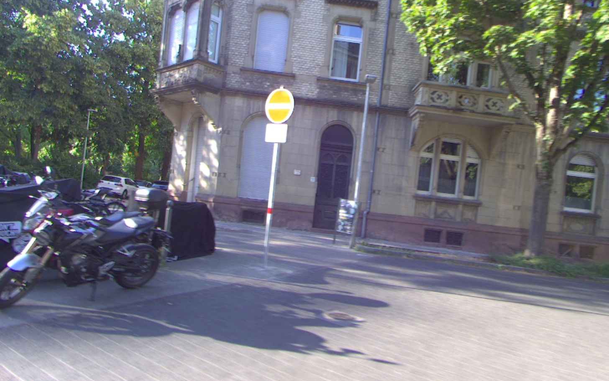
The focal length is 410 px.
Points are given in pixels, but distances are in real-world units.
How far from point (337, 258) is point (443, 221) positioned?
6709mm

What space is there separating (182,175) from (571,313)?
1398cm

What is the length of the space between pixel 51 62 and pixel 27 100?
283cm

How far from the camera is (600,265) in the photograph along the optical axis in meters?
11.6

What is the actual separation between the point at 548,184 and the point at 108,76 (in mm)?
32730

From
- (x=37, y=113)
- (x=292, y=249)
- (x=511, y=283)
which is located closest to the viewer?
(x=511, y=283)

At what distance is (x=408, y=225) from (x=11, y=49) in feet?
82.8

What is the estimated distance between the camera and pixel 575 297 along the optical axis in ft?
25.0

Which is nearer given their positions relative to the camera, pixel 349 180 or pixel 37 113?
pixel 349 180

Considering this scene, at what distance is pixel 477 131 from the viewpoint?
1463 cm

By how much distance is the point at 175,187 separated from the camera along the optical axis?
670 inches

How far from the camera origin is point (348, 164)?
15.0 m

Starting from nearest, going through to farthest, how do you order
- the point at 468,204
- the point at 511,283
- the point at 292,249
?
the point at 511,283 < the point at 292,249 < the point at 468,204

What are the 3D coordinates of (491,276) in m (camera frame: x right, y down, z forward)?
(4.33, 1.91, 9.17)

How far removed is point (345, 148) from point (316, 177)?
1.48 meters

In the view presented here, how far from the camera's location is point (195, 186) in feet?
54.6

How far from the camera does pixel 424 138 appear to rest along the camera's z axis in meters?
14.6

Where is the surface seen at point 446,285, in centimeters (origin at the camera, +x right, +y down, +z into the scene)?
(270, 174, 761)

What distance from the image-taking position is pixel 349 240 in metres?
13.5

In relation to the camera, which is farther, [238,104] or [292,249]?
[238,104]

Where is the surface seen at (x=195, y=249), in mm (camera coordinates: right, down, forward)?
(-2141, 1128, 8308)

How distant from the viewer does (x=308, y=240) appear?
1232 cm

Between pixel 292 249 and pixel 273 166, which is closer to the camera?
pixel 292 249
